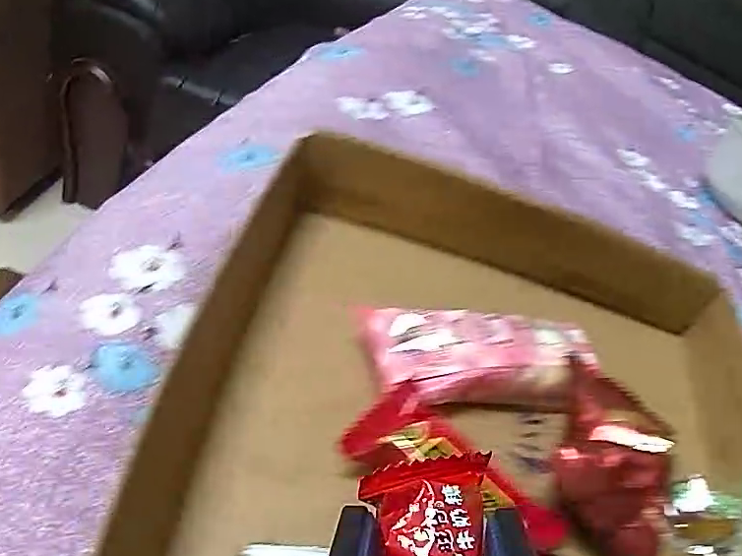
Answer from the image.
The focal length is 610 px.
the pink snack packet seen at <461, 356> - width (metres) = 0.031
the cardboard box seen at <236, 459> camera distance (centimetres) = 17.1
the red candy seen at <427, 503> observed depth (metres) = 0.123
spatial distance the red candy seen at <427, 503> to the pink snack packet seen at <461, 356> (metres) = 0.081
